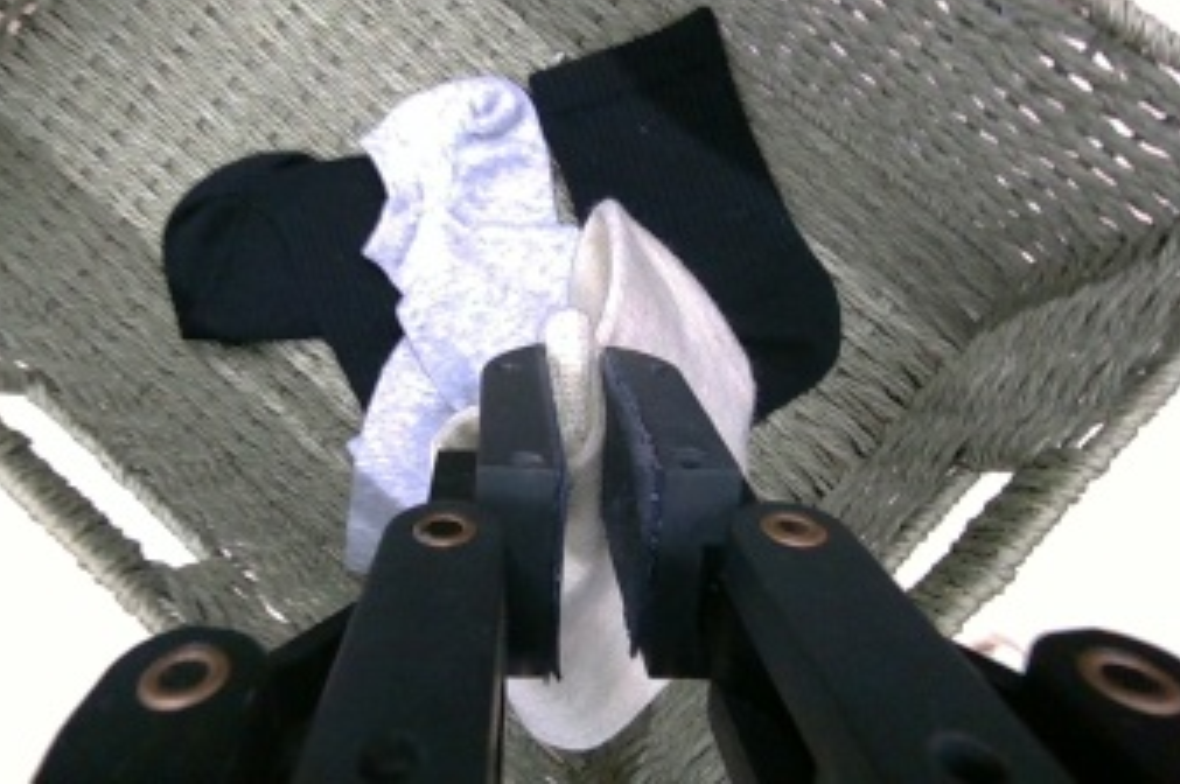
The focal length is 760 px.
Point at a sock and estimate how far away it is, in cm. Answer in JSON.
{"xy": [639, 103], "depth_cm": 28.5}
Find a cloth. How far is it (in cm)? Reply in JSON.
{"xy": [467, 246], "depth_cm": 27.5}
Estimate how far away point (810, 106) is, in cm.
28.2
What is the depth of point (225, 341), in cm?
29.3
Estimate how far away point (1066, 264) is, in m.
0.244
